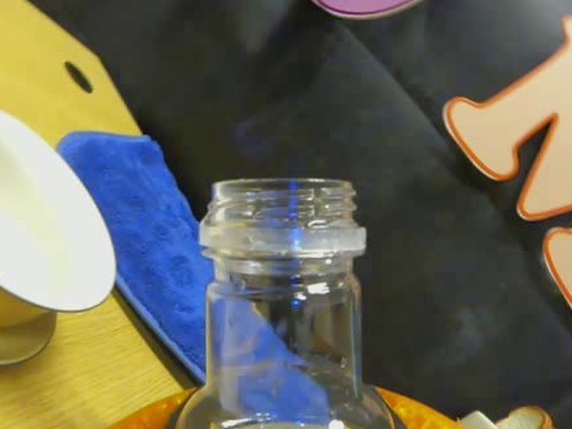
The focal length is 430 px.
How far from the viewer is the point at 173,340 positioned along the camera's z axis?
22.7cm

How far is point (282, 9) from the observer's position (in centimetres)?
49.6

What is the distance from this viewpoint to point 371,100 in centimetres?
46.9

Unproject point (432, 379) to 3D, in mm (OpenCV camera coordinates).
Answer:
(166, 214, 418)

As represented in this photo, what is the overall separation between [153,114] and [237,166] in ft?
0.50

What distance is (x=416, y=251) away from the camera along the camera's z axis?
1.432ft

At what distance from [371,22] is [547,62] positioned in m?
0.23

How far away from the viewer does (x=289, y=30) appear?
1.649 feet

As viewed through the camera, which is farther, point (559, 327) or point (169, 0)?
point (169, 0)

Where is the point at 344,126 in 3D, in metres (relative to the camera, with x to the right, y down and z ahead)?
(0.069, -0.117, 0.475)

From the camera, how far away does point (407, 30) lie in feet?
1.53

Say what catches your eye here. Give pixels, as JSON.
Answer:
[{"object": "teacup", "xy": [0, 219]}]

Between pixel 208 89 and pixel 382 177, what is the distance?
0.26 metres

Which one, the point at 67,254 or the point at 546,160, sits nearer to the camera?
the point at 67,254

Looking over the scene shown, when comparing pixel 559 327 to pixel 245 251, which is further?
pixel 559 327

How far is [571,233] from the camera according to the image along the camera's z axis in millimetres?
389

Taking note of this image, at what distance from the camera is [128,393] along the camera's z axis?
0.567 ft

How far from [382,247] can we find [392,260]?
0.02 meters
